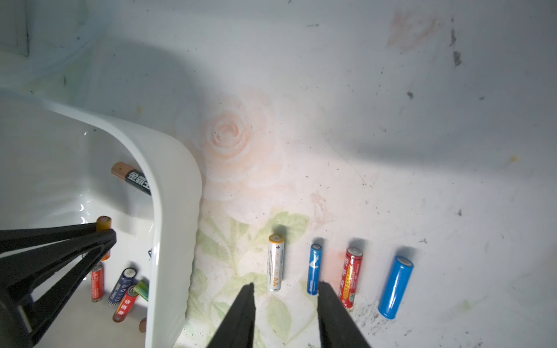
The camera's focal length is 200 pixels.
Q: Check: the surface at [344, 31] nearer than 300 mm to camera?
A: yes
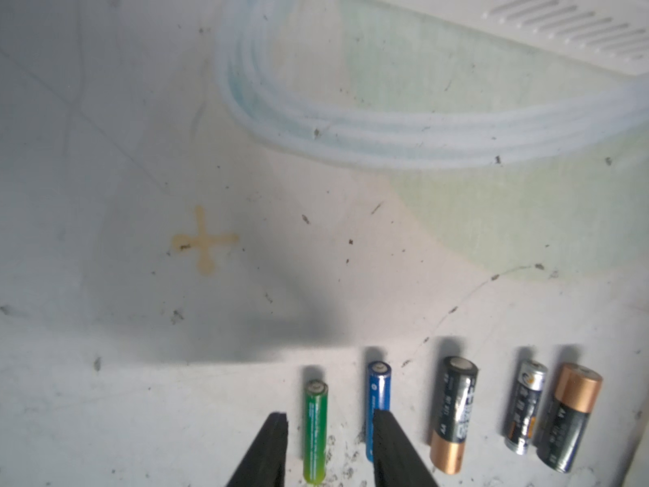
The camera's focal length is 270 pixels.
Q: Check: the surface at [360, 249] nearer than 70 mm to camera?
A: no
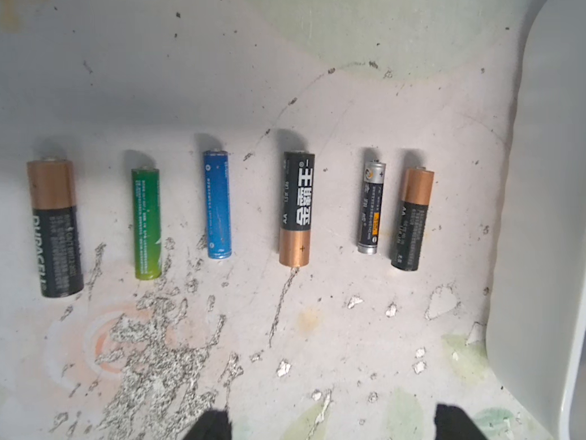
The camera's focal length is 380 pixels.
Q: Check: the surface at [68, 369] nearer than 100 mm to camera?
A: no
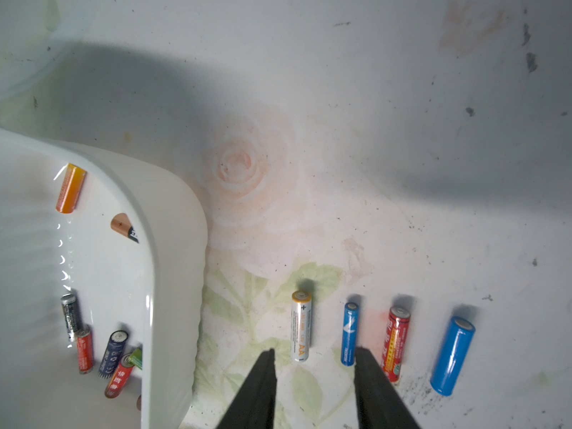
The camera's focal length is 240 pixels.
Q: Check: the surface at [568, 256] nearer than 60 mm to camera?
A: no
